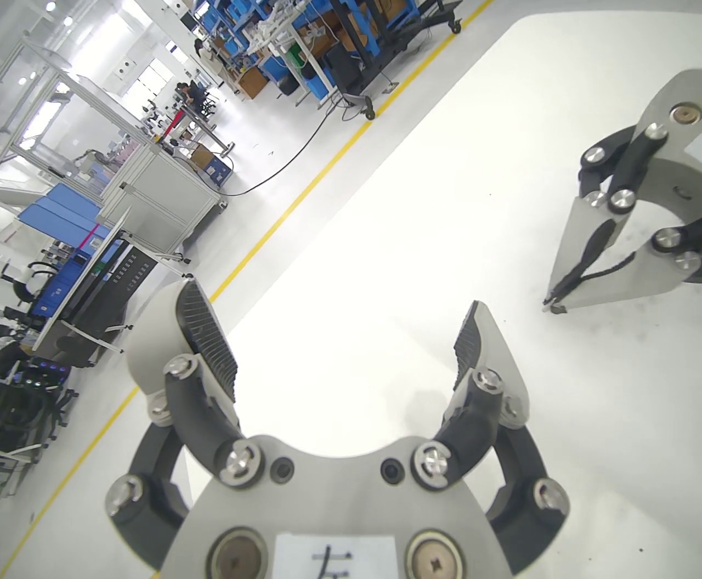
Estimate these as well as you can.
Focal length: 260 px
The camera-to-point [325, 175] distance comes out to 6.5 ft.
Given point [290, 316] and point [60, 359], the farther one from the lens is point [60, 359].
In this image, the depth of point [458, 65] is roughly 5.4 ft.
